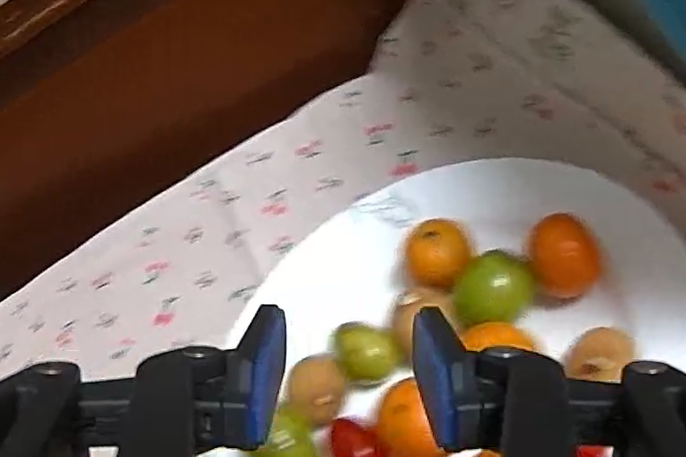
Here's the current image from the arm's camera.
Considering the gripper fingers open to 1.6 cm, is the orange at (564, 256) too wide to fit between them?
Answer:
yes
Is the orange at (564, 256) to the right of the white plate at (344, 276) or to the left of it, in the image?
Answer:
right
